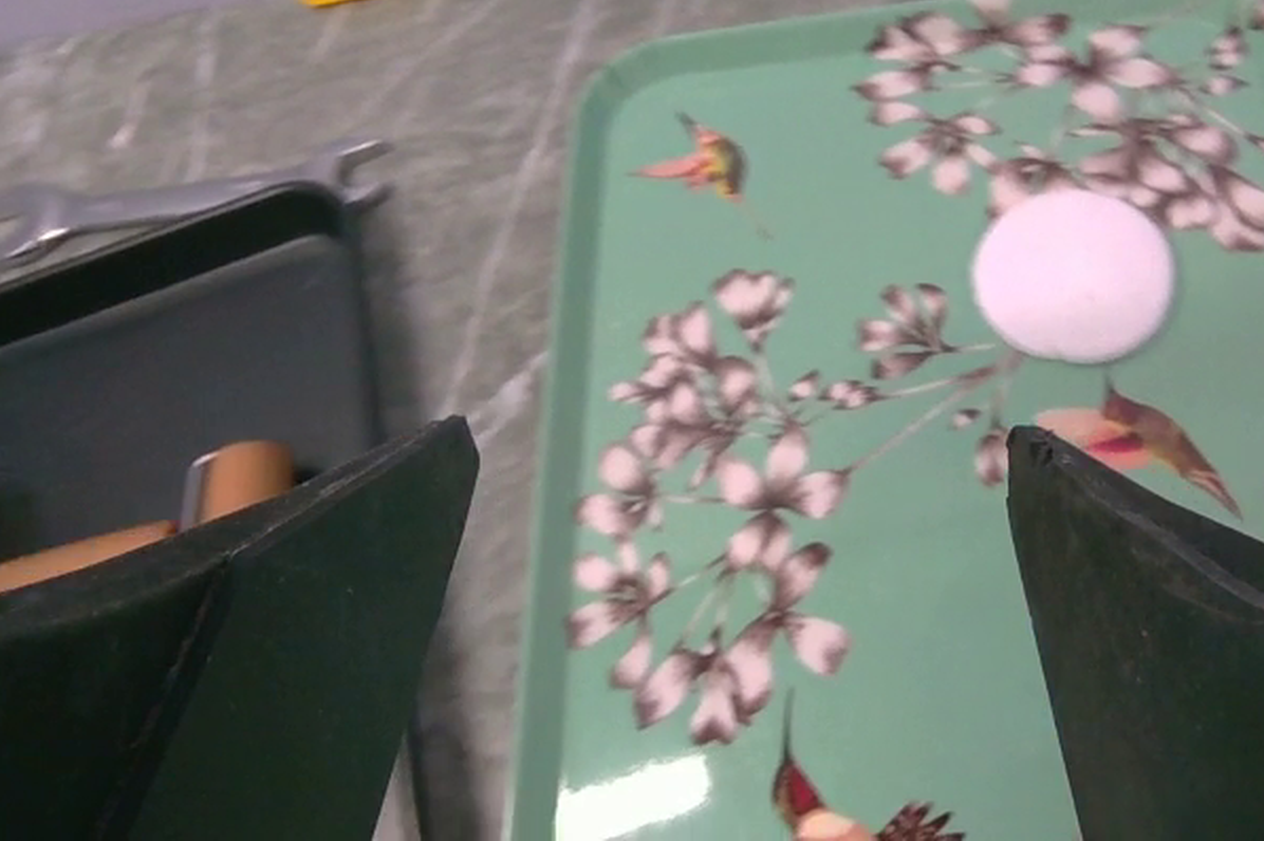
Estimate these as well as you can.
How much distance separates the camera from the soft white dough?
~35.4 cm
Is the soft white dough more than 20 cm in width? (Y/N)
N
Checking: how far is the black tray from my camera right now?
~41.8 cm
